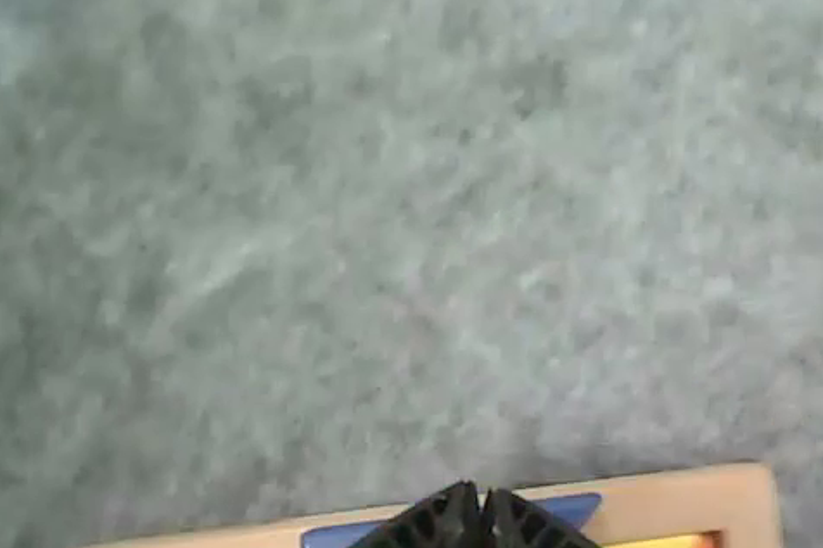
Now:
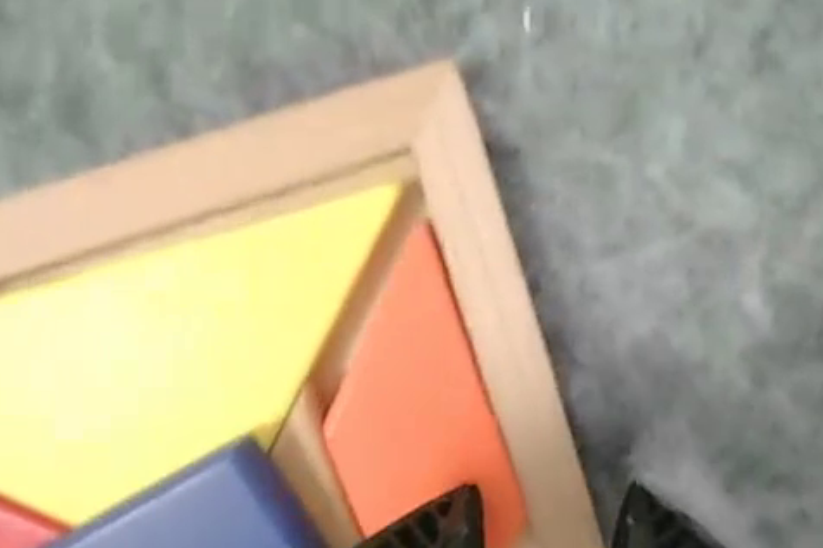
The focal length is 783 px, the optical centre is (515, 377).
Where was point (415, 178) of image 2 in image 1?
[717, 532]
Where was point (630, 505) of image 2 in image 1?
on the gripper
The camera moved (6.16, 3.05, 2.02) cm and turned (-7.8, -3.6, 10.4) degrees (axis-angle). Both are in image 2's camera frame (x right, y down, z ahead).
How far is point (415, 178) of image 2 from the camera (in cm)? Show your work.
Same point in image 1: (717, 532)
Lens distortion: small
With the camera's turn undone = (717, 532) rotated by (7.8, 3.6, -10.4) degrees = (782, 383)
Disparity in x = 782 - 415 = 367 px
Pixels from centre = 782 - 515 = 267 px
Depth = (focal length × move right - pixels from centre × move ahead) / disparity = (783 × 6.16 - 267 × 2.02) / 367 = (4823.28 - 539.34) / 367 = 4283.94 / 367 = 11.7 cm
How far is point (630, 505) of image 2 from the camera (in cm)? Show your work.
Same point in image 1: it moves with the camera, so can't triangulate
Depth ≈ 12.3 cm
